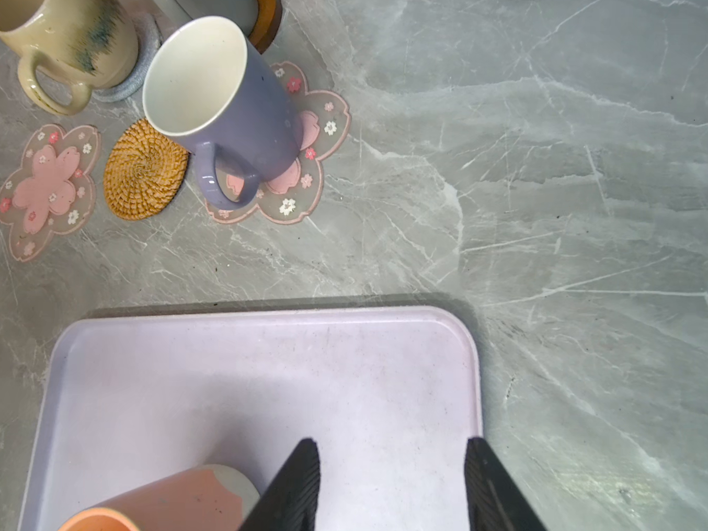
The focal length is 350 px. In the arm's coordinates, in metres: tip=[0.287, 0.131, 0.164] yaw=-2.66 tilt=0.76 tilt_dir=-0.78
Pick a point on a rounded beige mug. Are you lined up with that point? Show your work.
Rounded beige mug: pixel (56, 14)
Going straight down, the gripper lands at: (455, 396)
Gap right in the picture ≈ -0.326 m
Gap up in the picture ≈ 0.292 m
Picture right, in the arm's axes = (cos(yaw), sin(yaw)) = (cos(-2.66), sin(-2.66)) = (-0.886, -0.463)
Picture up, in the arm's axes = (-sin(yaw), cos(yaw)) = (0.463, -0.886)
Move = gap right · picture right + gap up · picture up = -0.326 · (-0.886, -0.463) + 0.292 · (0.463, -0.886) = (0.424, -0.108) m
New position = tip + move = (0.287, 0.131) + (0.424, -0.108) = (0.711, 0.023) m
Distance to move = √(0.424² + (-0.108)²) = 0.438 m
Lined up (within 0.02 m)? 0.438 ≥ 0.02, so no
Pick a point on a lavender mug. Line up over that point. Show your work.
Lavender mug: pixel (199, 67)
Going straight down, the gripper lands at: (455, 396)
Gap right in the picture ≈ -0.182 m
Gap up in the picture ≈ 0.227 m
Picture right, in the arm's axes = (cos(yaw), sin(yaw)) = (cos(-2.66), sin(-2.66)) = (-0.886, -0.463)
Picture up, in the arm's axes = (-sin(yaw), cos(yaw)) = (0.463, -0.886)
Move = gap right · picture right + gap up · picture up = -0.182 · (-0.886, -0.463) + 0.227 · (0.463, -0.886) = (0.266, -0.117) m
New position = tip + move = (0.287, 0.131) + (0.266, -0.117) = (0.553, 0.014) m
Distance to move = √(0.266² + (-0.117)²) = 0.291 m
Lined up before moving (within 0.02 m)? 0.291 ≥ 0.02, so no
